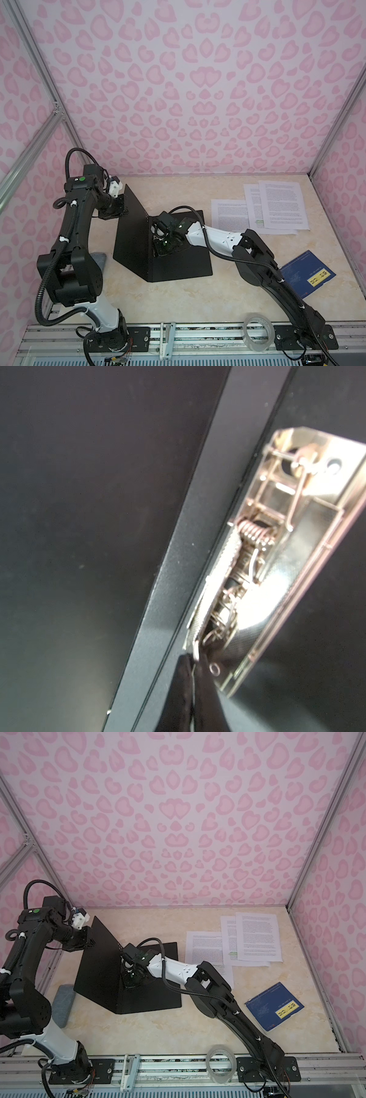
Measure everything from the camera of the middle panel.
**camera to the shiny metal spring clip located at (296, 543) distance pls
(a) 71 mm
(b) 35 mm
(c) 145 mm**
a

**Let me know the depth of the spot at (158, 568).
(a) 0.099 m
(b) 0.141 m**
a

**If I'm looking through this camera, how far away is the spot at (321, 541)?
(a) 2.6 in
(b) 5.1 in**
a

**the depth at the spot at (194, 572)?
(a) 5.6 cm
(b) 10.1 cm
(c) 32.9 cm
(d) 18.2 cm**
b

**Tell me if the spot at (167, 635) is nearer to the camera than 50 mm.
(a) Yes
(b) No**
b

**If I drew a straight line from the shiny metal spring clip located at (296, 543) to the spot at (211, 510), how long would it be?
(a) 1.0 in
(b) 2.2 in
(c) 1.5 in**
c

